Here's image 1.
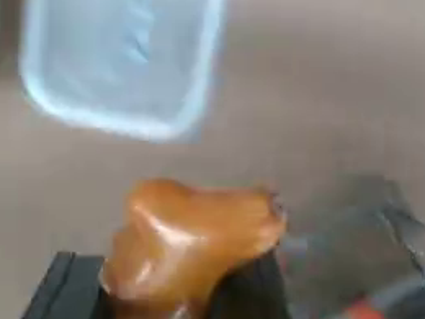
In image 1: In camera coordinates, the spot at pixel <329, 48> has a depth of 36.1 cm.
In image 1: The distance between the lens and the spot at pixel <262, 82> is 37.3 cm.
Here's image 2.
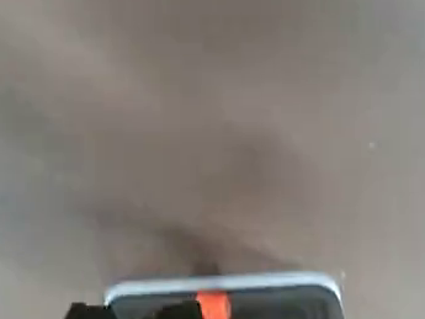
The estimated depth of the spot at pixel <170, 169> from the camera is 21.9 cm.
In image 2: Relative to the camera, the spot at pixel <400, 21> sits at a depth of 18.0 cm.
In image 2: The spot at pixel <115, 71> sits 19.2 cm from the camera.
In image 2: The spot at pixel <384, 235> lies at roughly 24.0 cm from the camera.
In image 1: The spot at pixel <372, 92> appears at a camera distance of 36.8 cm.
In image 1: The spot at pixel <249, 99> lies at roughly 37.7 cm from the camera.
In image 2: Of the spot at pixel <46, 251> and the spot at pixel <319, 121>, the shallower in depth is the spot at pixel <319, 121>.
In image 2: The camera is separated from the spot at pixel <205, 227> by 23.9 cm.
